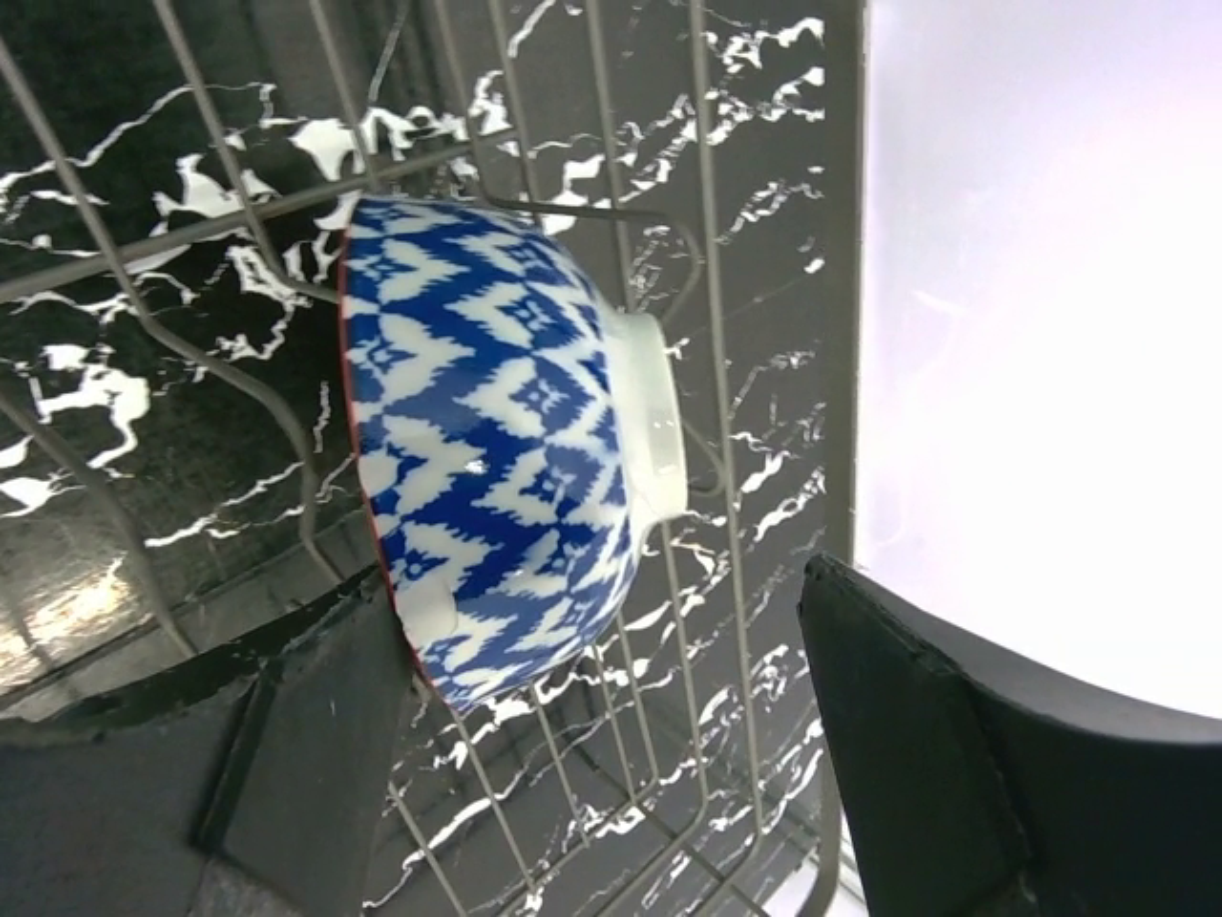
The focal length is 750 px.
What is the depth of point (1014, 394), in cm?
34.8
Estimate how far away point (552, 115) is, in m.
0.233
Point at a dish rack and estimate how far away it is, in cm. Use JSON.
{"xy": [472, 161], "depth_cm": 22.1}
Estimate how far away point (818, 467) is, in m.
0.414
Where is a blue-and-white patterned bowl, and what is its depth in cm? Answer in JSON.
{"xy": [516, 409], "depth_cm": 12.9}
